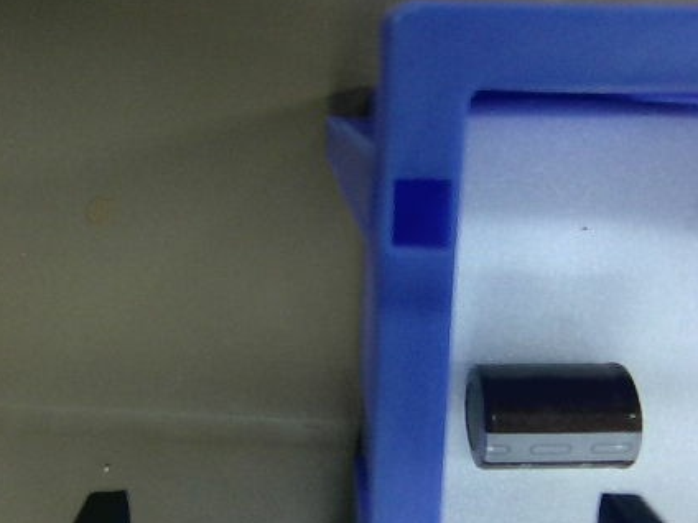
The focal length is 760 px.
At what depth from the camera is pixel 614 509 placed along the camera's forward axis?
13.7cm

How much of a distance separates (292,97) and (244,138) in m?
0.020

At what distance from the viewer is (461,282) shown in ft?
0.829

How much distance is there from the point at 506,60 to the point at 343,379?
0.142 m

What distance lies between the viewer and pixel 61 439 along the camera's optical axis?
258mm

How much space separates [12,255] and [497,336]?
163mm

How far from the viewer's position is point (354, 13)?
23.6cm

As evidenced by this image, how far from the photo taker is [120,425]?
259mm

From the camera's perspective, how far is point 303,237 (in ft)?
0.820

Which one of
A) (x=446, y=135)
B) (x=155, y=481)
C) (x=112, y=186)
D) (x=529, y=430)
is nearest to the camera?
(x=446, y=135)

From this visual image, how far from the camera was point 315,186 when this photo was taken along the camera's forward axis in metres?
0.246

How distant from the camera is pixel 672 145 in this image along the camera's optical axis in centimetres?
25.0

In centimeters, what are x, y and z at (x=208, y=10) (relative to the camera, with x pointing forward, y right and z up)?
(23.2, -4.3, 7.7)

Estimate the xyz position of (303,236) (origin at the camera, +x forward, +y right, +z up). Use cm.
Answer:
(25.0, -1.5, 0.8)

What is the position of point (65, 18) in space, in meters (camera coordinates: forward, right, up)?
(0.229, -0.087, 0.075)

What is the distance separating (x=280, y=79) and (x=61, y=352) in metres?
0.117

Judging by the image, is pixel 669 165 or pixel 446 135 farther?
pixel 669 165

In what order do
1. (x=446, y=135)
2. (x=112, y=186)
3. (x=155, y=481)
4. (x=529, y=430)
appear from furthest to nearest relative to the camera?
(x=155, y=481)
(x=112, y=186)
(x=529, y=430)
(x=446, y=135)

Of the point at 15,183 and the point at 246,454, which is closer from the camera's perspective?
the point at 15,183

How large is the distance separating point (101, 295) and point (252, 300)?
51 millimetres

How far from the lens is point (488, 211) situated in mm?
249

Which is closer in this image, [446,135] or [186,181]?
[446,135]

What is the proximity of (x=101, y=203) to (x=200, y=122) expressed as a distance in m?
0.042
